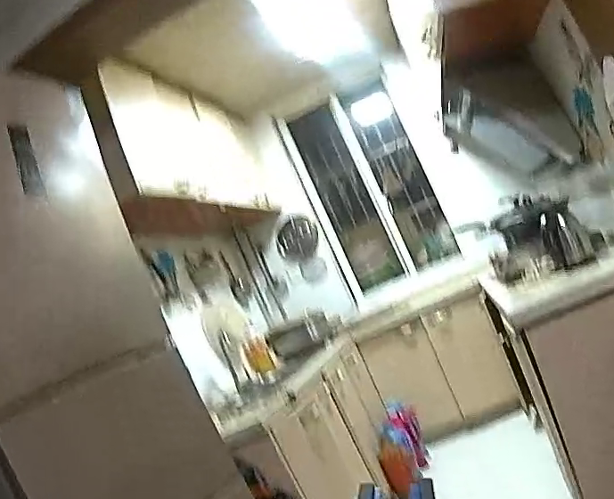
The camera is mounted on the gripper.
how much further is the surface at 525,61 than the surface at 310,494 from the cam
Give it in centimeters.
37 cm
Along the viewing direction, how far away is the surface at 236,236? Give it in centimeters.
355 cm
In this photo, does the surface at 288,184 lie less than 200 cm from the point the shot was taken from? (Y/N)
N
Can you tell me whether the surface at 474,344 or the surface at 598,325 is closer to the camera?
The surface at 598,325
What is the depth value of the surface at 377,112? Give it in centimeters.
355 cm
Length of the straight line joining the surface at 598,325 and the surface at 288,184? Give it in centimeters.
251 cm
